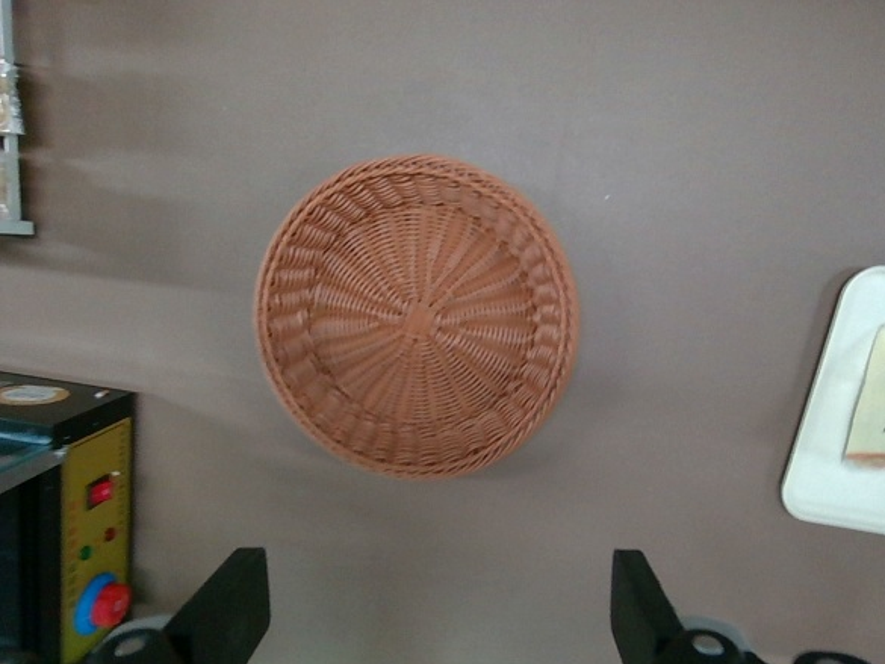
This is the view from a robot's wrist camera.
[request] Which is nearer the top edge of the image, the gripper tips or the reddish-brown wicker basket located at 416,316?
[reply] the reddish-brown wicker basket located at 416,316
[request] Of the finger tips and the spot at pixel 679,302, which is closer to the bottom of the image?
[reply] the finger tips
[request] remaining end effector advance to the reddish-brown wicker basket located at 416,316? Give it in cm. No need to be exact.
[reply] 42
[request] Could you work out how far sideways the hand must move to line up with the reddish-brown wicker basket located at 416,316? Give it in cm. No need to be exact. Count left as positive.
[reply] 5
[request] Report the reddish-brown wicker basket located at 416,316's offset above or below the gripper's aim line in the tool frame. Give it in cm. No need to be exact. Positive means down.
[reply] -4
